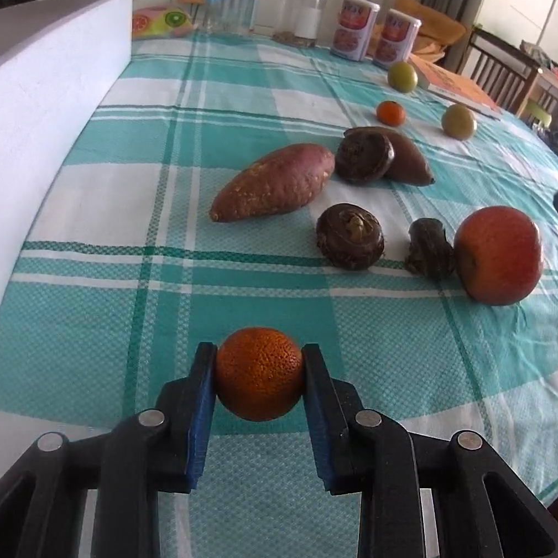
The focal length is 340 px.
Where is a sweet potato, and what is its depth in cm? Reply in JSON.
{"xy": [283, 180], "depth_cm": 19.4}
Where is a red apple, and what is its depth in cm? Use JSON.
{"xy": [495, 242], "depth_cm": 17.0}
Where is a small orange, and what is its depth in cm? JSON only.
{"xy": [259, 367], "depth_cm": 10.2}
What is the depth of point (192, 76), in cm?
35.2
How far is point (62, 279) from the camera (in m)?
0.16
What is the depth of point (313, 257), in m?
0.20
